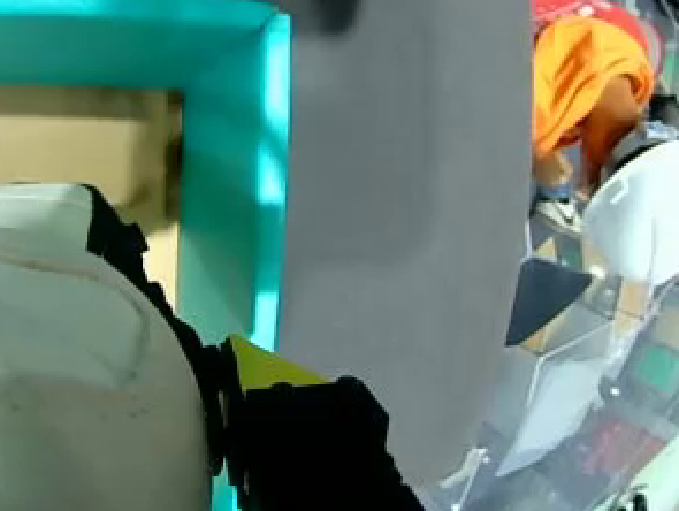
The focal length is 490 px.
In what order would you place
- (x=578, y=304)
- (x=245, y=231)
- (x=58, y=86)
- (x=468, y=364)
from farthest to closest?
(x=578, y=304) > (x=468, y=364) > (x=58, y=86) > (x=245, y=231)

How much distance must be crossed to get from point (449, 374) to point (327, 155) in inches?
8.66

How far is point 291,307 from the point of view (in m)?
0.31

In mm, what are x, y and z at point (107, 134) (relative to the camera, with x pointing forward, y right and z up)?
(229, -121, 62)

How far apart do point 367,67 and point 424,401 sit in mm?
267

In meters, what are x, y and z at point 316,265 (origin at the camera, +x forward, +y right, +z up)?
(0.315, -0.015, -0.007)

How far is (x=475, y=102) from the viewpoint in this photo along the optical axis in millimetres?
345

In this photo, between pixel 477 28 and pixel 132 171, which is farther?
pixel 477 28

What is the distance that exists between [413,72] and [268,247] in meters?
0.22

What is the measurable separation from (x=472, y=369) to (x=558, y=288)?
1182mm

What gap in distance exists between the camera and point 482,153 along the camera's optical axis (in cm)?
35.8

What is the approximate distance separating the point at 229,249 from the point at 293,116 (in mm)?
139

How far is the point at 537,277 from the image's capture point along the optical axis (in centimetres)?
155.1

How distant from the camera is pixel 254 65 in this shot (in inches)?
5.45

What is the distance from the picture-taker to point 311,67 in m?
0.28

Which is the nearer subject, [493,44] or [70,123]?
[70,123]

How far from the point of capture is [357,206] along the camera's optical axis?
31.7cm

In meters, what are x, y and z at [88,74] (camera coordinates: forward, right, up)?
(0.189, -0.112, 0.081)

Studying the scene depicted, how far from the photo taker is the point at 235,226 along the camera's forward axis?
161 mm

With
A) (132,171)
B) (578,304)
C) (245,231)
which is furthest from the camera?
(578,304)

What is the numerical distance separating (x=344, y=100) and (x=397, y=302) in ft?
0.48

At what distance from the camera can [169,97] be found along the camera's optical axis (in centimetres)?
23.9

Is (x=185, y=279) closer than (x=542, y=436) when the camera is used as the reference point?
Yes
